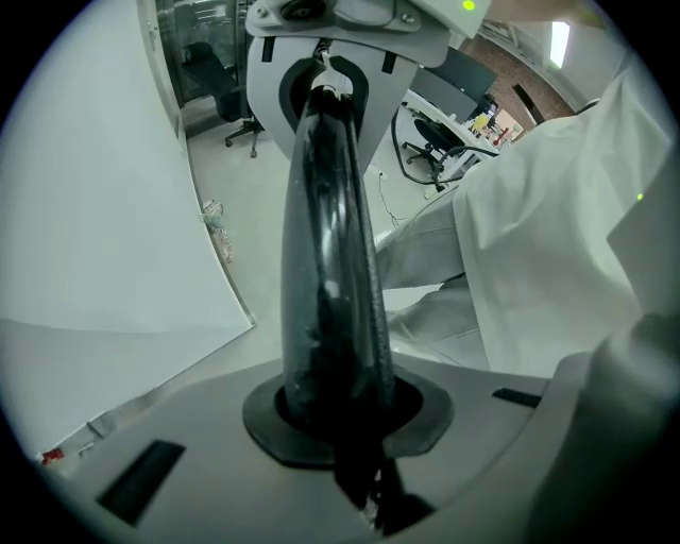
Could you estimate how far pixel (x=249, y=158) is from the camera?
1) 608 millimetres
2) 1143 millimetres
2
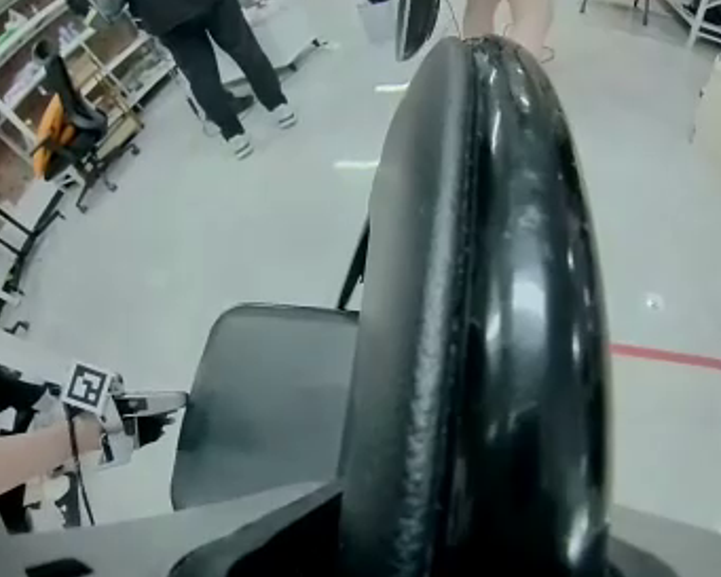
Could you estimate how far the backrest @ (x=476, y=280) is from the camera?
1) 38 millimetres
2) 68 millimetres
2
